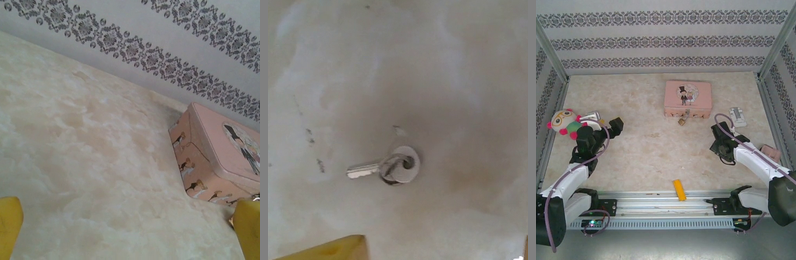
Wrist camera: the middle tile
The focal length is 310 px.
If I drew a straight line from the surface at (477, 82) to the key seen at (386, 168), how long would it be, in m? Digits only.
0.054
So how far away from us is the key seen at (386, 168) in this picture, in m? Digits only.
0.138
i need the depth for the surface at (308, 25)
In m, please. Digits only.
0.144
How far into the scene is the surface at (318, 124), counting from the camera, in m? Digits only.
0.145
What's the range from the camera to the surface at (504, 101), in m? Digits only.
0.124
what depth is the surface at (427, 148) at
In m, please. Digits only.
0.133
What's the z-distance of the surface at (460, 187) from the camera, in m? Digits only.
0.130
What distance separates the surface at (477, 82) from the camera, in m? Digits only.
0.126
